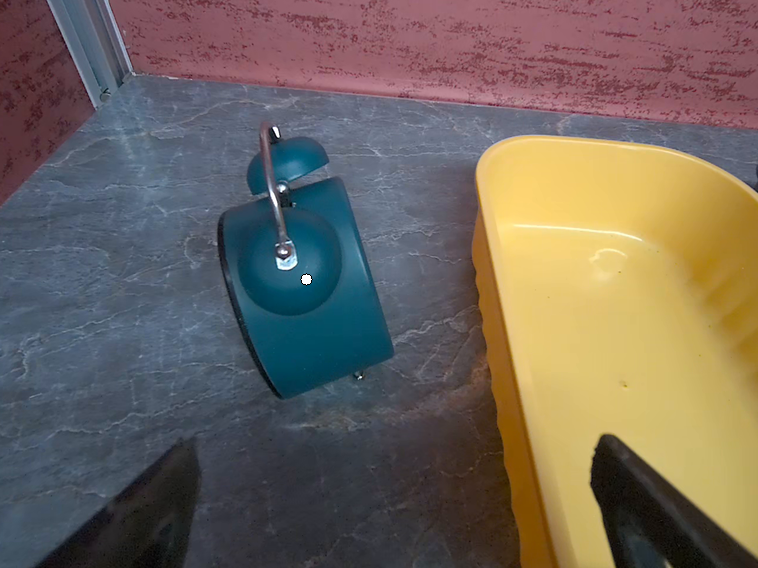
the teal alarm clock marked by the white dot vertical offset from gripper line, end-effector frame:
1.2 cm up
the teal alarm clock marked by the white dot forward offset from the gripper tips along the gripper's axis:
5.5 cm
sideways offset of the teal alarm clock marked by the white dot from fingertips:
2.9 cm to the left
